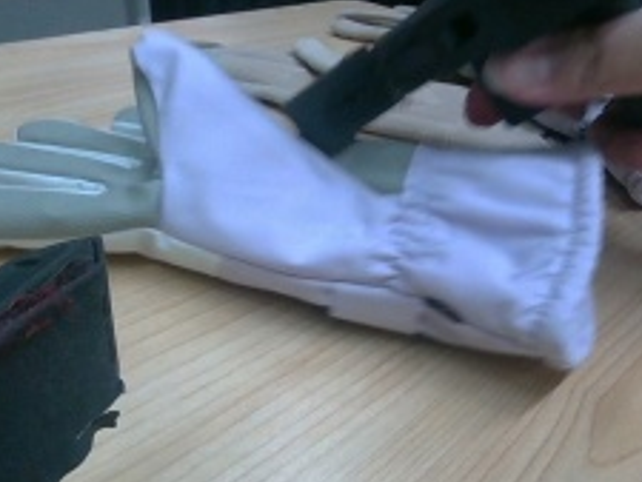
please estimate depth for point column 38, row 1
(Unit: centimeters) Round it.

Its depth is about 109 cm.

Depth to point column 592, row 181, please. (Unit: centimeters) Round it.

Estimated at 19 cm.

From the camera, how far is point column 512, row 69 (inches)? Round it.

The depth is 7 in.

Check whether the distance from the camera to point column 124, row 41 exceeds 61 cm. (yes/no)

No

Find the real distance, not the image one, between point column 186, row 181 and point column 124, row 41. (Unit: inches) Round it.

It comes to 13 in.

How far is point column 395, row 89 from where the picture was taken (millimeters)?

198 mm or so.

